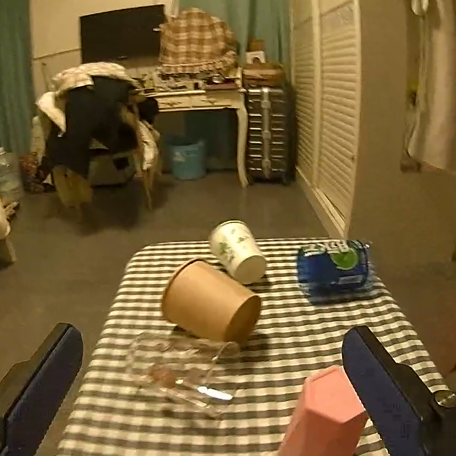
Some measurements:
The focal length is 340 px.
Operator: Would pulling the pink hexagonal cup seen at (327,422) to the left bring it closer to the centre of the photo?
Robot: Yes
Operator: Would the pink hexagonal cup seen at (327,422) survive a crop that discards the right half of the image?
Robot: No
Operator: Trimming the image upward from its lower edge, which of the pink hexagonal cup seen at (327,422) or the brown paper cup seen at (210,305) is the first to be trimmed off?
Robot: The pink hexagonal cup
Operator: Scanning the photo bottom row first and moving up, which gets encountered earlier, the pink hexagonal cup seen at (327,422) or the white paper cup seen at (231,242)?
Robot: The pink hexagonal cup
